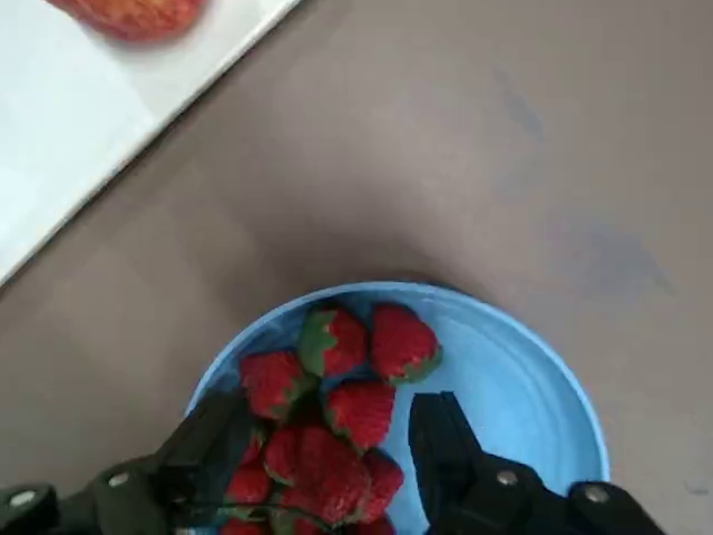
Find a darker berry. Give the pixel, then the depth in cm. Don't guess: give null if it isn't shown. column 330, row 474, 17.8 cm
Where in the image do you see a blue bowl, and how far from the camera (in cm)? Don't guess: give null if it isn't shown. column 524, row 368, 20.1 cm
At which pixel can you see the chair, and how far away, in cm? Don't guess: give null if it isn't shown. null
